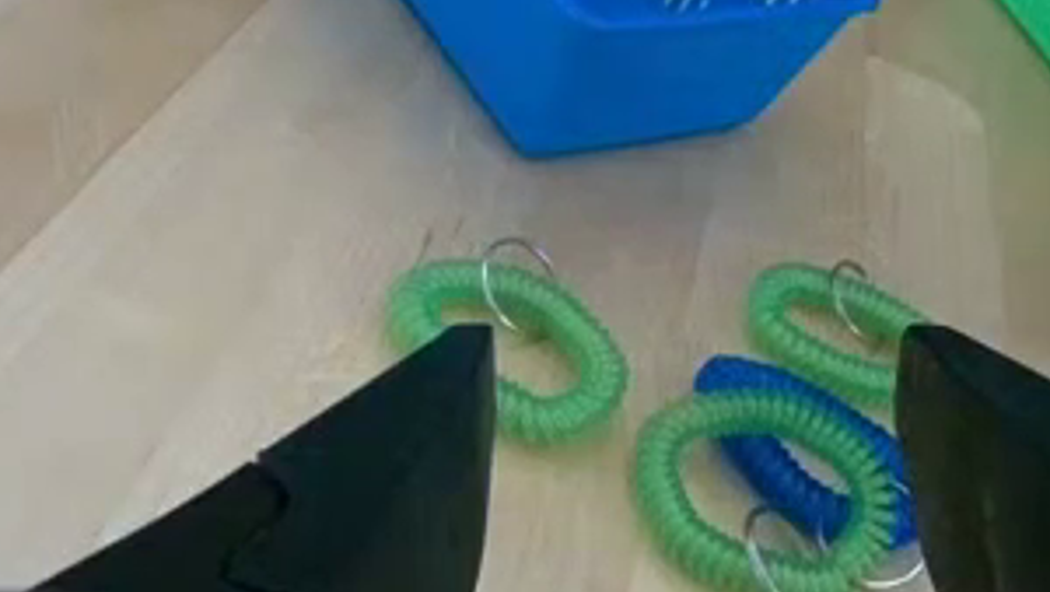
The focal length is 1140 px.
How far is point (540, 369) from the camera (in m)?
0.270
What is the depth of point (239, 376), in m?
0.240
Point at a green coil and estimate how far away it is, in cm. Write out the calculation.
Location: (813, 576)
Endpoints: (636, 456), (886, 535)
Apparent size = √((886 - 636)² + (535 - 456)²) = 262 px
Physical size ≈ 5.9 cm
Distance = focal length × physical size / apparent size = 1140 × 5.9 / 262 = 25.7 cm
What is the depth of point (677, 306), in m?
0.303
